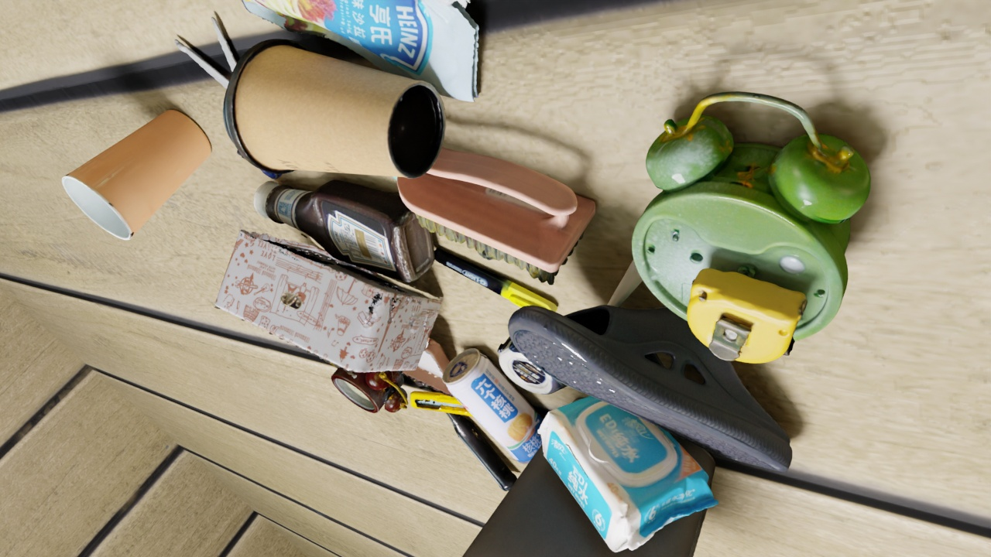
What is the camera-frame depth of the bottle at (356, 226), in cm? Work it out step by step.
Edge pixels: (257, 188), (435, 250)
Real size across the view ≈ 17.3 cm
Apparent size = √((435 - 257)² + (250 - 188)²) = 188 px
Focal length ≈ 710 px
Depth = focal length × real size / apparent size = 710 × 17.3 / 188 = 65.3 cm
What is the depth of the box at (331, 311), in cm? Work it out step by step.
Edge pixels: (226, 268), (447, 358)
Real size across the view ≈ 24.8 cm
Apparent size = √((447 - 226)² + (358 - 268)²) = 239 px
Depth = focal length × real size / apparent size = 710 × 24.8 / 239 = 73.7 cm
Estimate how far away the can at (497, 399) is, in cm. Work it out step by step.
Edge pixels: (452, 358), (537, 450)
Real size across the view ≈ 13.3 cm
Apparent size = √((537 - 452)² + (450 - 358)²) = 125 px
Depth = focal length × real size / apparent size = 710 × 13.3 / 125 = 75.5 cm
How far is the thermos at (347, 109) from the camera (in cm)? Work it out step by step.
Edge pixels: (224, 93), (437, 158)
Real size across the view ≈ 14.9 cm
Apparent size = √((437 - 224)² + (158 - 93)²) = 223 px
Depth = focal length × real size / apparent size = 710 × 14.9 / 223 = 47.4 cm
